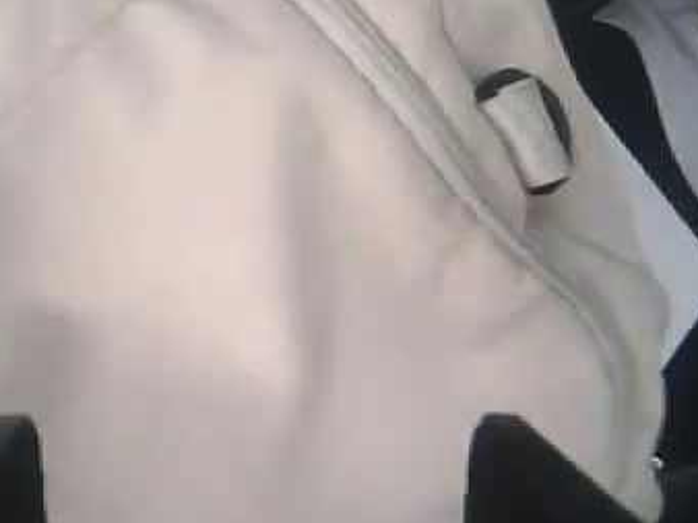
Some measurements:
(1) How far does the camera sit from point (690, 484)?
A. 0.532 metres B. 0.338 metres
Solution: A
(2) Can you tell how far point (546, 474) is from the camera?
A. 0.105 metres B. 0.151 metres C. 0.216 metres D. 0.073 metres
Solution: A
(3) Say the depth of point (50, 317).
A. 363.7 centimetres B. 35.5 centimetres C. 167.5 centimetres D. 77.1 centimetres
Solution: B
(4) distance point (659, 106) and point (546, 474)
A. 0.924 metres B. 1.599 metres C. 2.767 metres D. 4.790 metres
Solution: A
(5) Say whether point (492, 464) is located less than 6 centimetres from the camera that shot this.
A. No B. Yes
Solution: A
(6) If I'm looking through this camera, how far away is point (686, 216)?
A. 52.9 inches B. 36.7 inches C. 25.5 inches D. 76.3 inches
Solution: B
